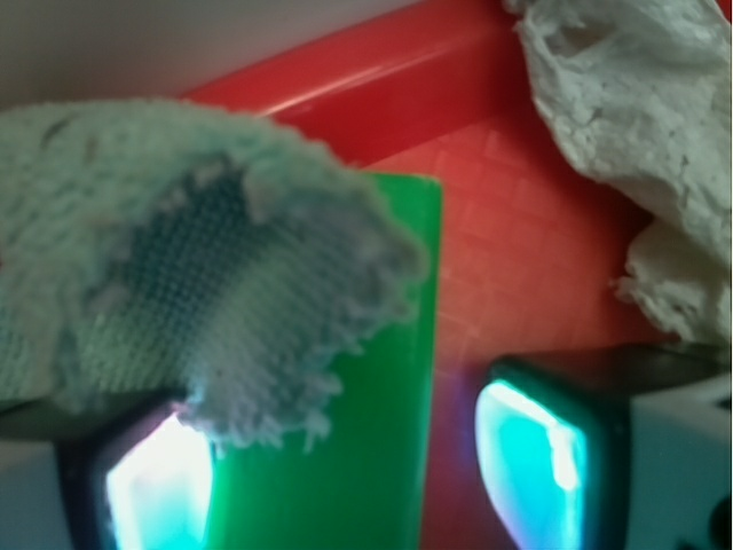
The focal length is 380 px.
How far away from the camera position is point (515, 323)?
6.4cm

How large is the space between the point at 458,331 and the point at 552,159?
0.121 feet

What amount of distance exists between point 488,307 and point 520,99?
0.039 metres

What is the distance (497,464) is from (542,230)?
1.61 inches

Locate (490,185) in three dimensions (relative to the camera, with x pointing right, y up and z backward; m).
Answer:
(0.026, 0.017, -0.068)

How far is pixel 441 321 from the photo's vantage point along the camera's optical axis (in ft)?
0.210

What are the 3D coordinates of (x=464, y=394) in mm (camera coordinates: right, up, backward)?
(19, -19, -62)

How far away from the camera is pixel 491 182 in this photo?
6.8 cm

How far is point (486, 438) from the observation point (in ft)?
0.200

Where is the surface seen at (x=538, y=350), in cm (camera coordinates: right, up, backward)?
(3.3, -1.2, -6.3)

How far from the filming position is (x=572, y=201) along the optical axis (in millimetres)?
67

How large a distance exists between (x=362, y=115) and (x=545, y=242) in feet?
0.127

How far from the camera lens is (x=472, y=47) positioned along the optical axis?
57 mm

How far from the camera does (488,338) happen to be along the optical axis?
64 mm

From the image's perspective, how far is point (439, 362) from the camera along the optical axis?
63 mm

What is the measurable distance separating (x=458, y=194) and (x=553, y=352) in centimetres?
3.2

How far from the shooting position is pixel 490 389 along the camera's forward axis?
0.062 metres
